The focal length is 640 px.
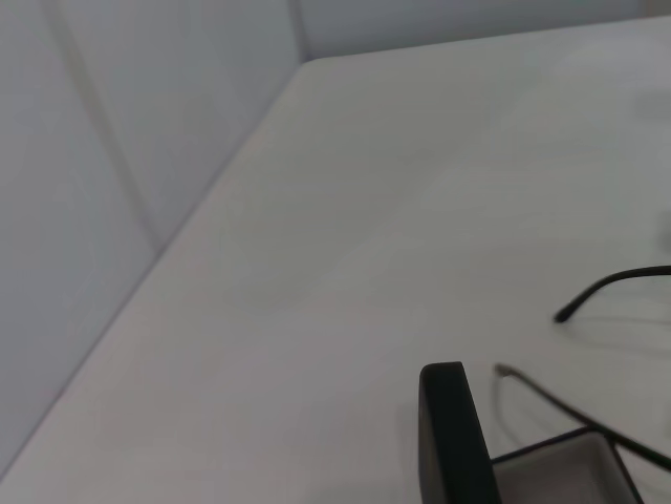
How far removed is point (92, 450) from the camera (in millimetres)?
381

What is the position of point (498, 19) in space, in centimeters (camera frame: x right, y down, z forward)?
(19.4, -26.9, 73.8)

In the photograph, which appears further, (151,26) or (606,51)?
(606,51)

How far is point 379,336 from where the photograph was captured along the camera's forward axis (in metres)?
0.40

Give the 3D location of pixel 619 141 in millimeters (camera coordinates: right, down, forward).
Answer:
(229, -89, 508)

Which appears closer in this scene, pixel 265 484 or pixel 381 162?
pixel 265 484

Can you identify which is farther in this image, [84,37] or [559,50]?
[559,50]

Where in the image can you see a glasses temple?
(617, 277)

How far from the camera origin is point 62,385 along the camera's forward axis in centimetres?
42.3

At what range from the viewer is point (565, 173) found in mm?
490

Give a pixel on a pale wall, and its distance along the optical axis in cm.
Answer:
(95, 210), 45.5 cm

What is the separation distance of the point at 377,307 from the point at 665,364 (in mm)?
167

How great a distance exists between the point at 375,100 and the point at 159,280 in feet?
1.01

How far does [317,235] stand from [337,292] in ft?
0.24

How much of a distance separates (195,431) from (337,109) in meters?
0.41

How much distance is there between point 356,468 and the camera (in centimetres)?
32.9

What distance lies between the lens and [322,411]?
363mm

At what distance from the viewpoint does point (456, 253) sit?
1.462 ft

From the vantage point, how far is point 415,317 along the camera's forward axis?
404 millimetres
